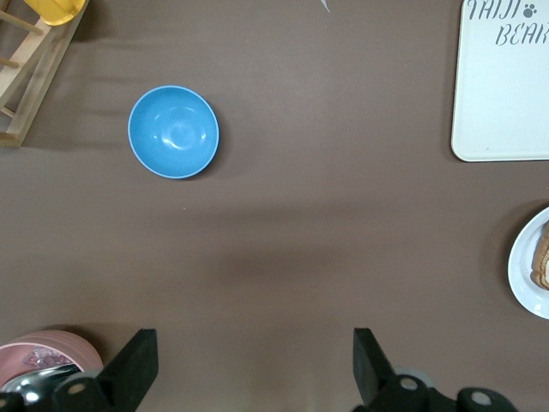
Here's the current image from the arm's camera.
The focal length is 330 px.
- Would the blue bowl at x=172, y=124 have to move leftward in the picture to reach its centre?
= no
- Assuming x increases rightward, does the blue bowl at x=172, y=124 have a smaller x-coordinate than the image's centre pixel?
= yes
